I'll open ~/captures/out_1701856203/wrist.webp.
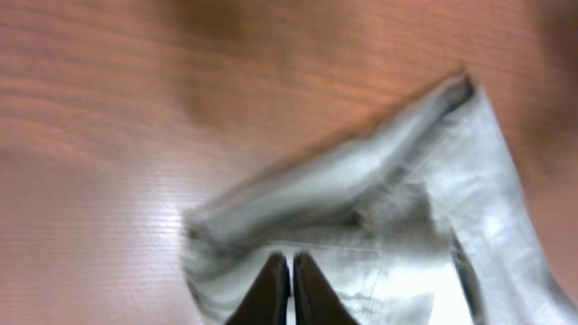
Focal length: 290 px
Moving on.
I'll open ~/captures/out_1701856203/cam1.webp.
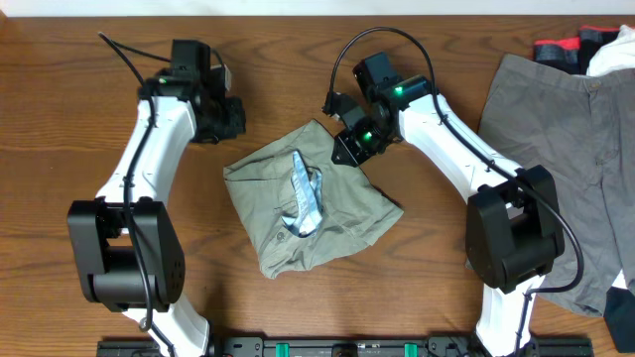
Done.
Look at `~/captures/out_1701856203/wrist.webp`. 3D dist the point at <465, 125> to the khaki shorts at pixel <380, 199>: 8.5 centimeters
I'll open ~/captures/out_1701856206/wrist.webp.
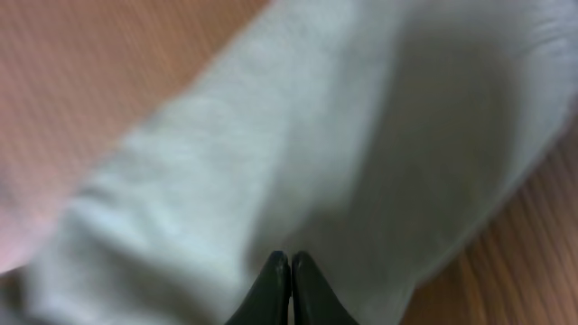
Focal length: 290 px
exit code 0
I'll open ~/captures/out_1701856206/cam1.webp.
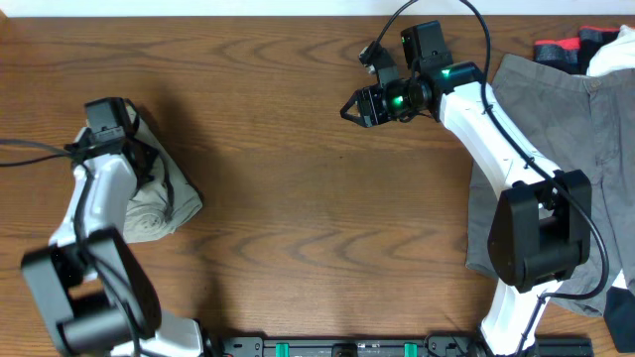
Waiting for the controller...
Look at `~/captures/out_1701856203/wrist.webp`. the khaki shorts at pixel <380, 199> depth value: 21.6 centimeters
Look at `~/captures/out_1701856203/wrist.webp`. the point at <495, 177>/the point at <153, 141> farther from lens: the point at <495, 177>
